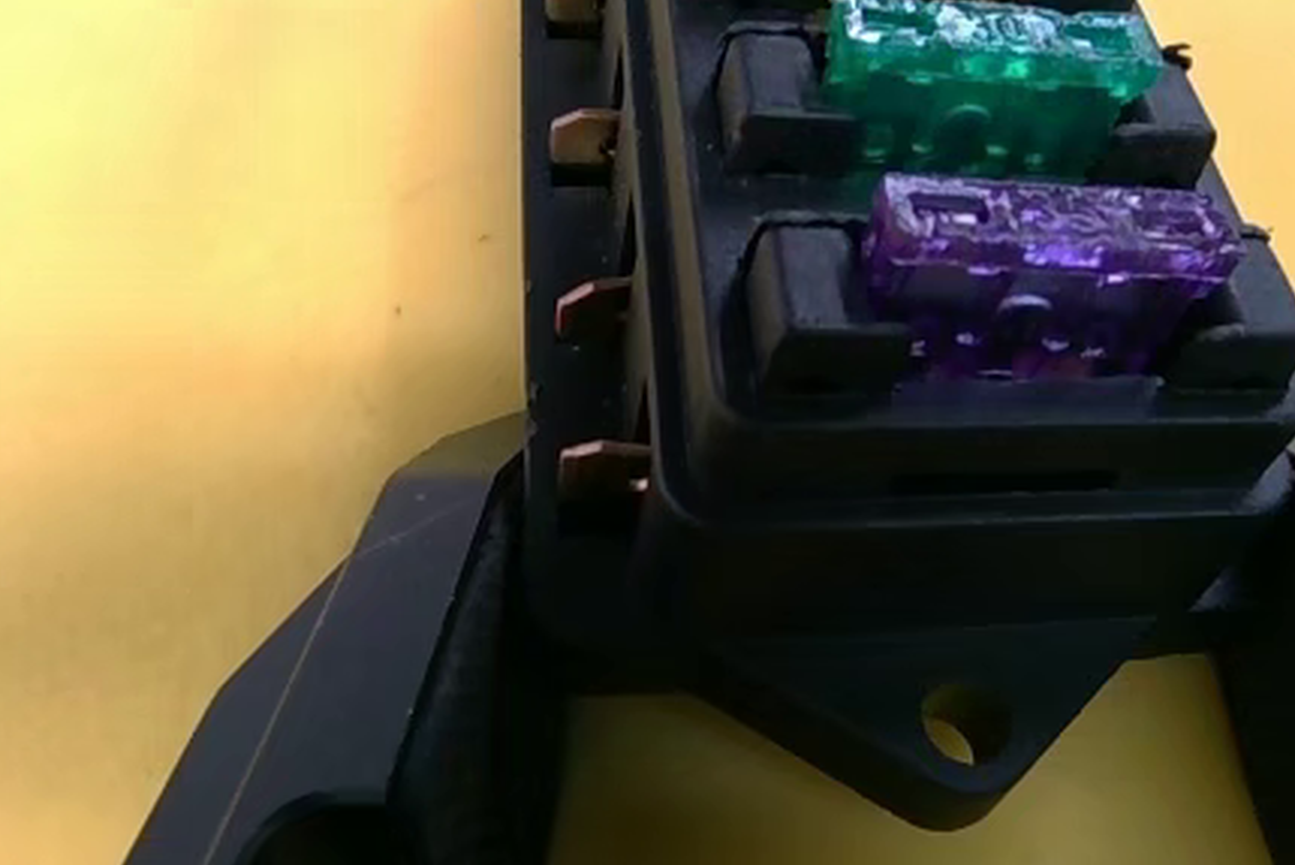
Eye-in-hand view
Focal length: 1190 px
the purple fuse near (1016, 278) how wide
1.1 cm

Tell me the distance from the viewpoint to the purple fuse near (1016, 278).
6.3 cm

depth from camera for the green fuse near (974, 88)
7.3 cm

